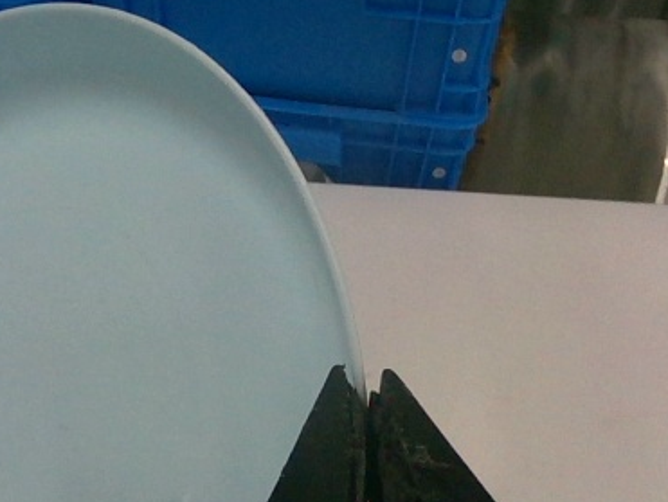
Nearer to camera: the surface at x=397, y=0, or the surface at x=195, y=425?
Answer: The surface at x=195, y=425
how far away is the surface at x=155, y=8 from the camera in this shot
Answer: 50.2 cm
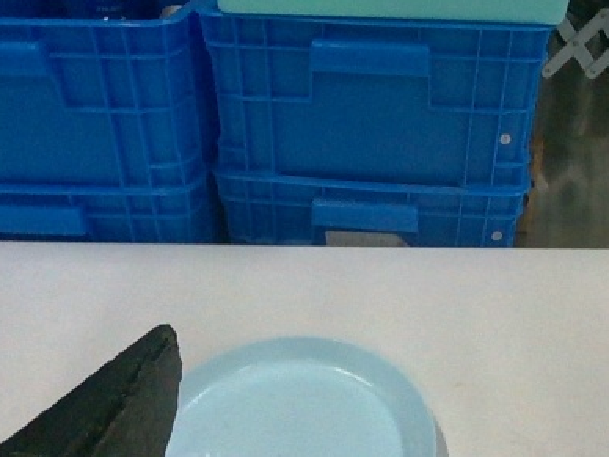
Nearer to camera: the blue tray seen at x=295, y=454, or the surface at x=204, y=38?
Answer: The blue tray seen at x=295, y=454
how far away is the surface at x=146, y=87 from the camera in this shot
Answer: 55.5 cm
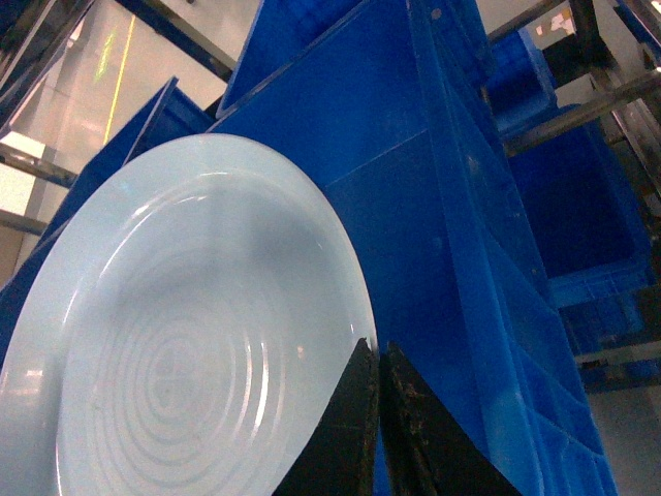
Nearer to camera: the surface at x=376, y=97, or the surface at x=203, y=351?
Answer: The surface at x=203, y=351
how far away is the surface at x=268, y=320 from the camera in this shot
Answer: 14.6 cm
